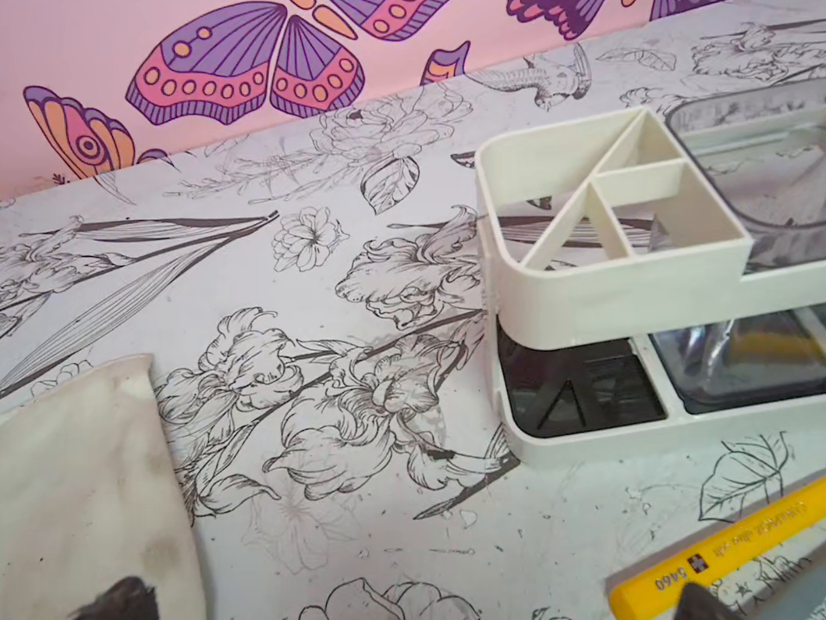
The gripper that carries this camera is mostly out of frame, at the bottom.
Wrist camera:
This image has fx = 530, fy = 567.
The gap between the jaw tips and the beige pouch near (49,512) is about 23.7 cm.
The lateral offset of the yellow toothbrush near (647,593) from the gripper fingertips is 8.7 cm right.
For the fingertips to be even with the yellow toothbrush, the arm must advance 6.6 cm.
